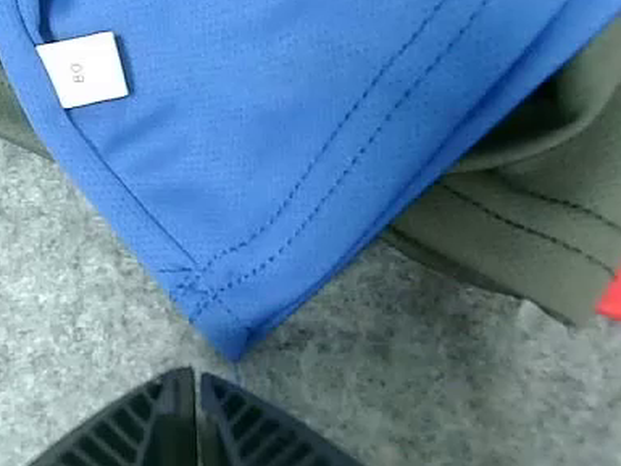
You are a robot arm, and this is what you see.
Would you say the point at [81, 150] lies more than 100 mm from where the camera is? Return a boolean.

true

How much distance separates the camera from the point at [108, 373]? Tell me briefly.

Estimated at 167 mm.

How far is the point at [289, 241] from where the picture was taken? Tell me briefly.

Estimated at 149 mm.

How far are the point at [552, 428] and the point at [79, 68] from each other? Tell me briefly.

Approximately 126 mm.

The point at [552, 428] or the point at [370, 120]: which one is nearer the camera? Answer in a sentence.

The point at [370, 120] is the nearer one.

How far from the camera would you say the point at [442, 268] is? Tell me briefly.

Close to 166 mm.

More than 300 mm between the camera and the point at [79, 68]? Return a boolean.

false

